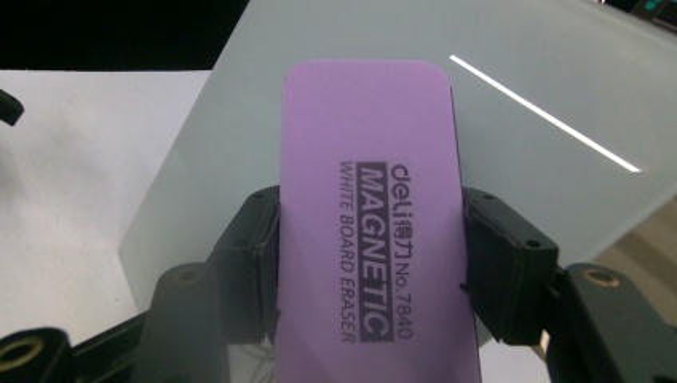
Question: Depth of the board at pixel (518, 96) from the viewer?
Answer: It's roughly 4.9 in from the lens.

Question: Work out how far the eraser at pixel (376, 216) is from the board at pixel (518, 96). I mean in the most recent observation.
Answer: Looks like 3.0 in.

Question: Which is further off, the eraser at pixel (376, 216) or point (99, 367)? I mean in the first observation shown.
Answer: I think the eraser at pixel (376, 216).

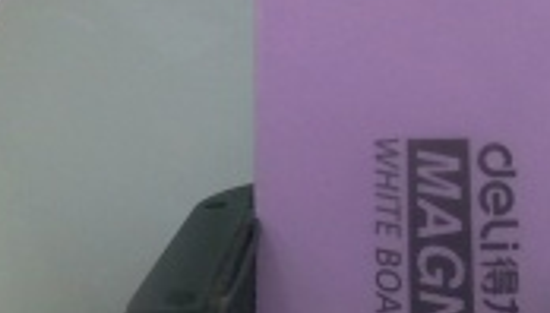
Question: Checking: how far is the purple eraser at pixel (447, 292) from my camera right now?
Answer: It's 3.4 in away.

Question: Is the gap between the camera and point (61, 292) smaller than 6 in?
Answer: no

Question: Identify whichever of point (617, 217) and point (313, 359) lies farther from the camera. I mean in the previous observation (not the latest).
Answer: Point (617, 217) is farther.

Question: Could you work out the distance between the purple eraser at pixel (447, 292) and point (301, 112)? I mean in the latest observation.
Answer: Estimated: 1.2 in.

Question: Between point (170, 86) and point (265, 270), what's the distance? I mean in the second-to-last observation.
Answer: My estimate is 19.3 in.

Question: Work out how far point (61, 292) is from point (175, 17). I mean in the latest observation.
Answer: I get 3.2 in.

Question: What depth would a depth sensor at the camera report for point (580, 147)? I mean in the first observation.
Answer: Somewhere near 4.5 in.

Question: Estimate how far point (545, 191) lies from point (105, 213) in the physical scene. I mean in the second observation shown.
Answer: ~5.0 in

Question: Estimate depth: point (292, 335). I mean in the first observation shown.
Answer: 3.3 in, roughly.

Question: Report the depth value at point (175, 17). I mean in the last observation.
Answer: About 7.0 in.

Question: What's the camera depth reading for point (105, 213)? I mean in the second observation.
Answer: It's 7.3 in away.

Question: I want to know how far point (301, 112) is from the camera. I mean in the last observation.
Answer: Around 3.7 in.

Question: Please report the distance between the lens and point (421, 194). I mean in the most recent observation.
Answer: Its depth is about 3.5 in.

